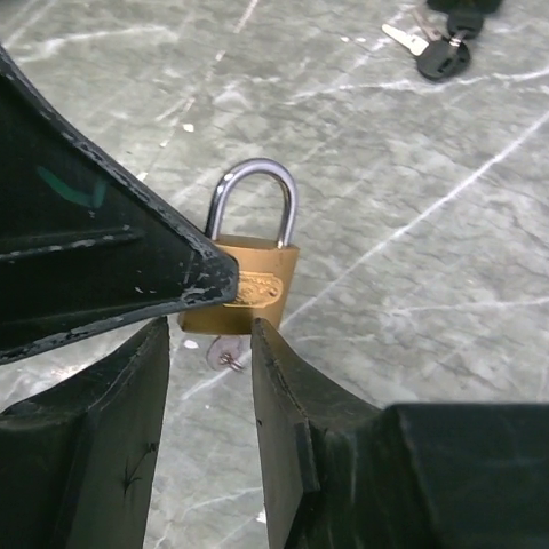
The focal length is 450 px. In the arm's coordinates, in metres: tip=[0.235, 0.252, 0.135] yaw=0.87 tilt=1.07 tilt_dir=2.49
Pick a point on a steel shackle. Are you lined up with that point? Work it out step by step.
Steel shackle: at (253, 166)
Spot straight below the gripper: (208, 327)
Gap right in the picture ≈ 0.017 m
Gap up in the picture ≈ 0.046 m
Picture right, in the arm's axes = (cos(yaw), sin(yaw)) = (cos(0.87), sin(0.87)) = (0.645, 0.764)
Picture up, in the arm's axes = (-sin(yaw), cos(yaw)) = (-0.764, 0.645)
Move = gap right × picture right + gap up × picture up = 0.017 × (0.645, 0.764) + 0.046 × (-0.764, 0.645) = (-0.024, 0.043) m
New position = tip + move = (0.235, 0.252) + (-0.024, 0.043) = (0.211, 0.295) m
Distance to move = √((-0.024)² + 0.043²) = 0.049 m
Lined up (within 0.02 m)? 0.049 ≥ 0.02, so no
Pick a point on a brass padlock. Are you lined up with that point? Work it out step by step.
Brass padlock: at (265, 260)
Spot straight below the gripper: (208, 327)
Gap right in the picture ≈ 0.020 m
Gap up in the picture ≈ 0.021 m
Picture right, in the arm's axes = (cos(yaw), sin(yaw)) = (cos(0.87), sin(0.87)) = (0.645, 0.764)
Picture up, in the arm's axes = (-sin(yaw), cos(yaw)) = (-0.764, 0.645)
Move = gap right × picture right + gap up × picture up = 0.020 × (0.645, 0.764) + 0.021 × (-0.764, 0.645) = (-0.003, 0.029) m
New position = tip + move = (0.235, 0.252) + (-0.003, 0.029) = (0.232, 0.281) m
Distance to move = √((-0.003)² + 0.029²) = 0.029 m
Lined up (within 0.02 m)? 0.029 ≥ 0.02, so no
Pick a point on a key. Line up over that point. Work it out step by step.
Key: at (443, 57)
Spot straight below the gripper: (208, 327)
Gap right in the picture ≈ 0.132 m
Gap up in the picture ≈ 0.175 m
Picture right, in the arm's axes = (cos(yaw), sin(yaw)) = (cos(0.87), sin(0.87)) = (0.645, 0.764)
Picture up, in the arm's axes = (-sin(yaw), cos(yaw)) = (-0.764, 0.645)
Move = gap right × picture right + gap up × picture up = 0.132 × (0.645, 0.764) + 0.175 × (-0.764, 0.645) = (-0.049, 0.214) m
New position = tip + move = (0.235, 0.252) + (-0.049, 0.214) = (0.186, 0.466) m
Distance to move = √((-0.049)² + 0.214²) = 0.220 m
Lined up before moving (within 0.02 m)? 0.220 ≥ 0.02, so no
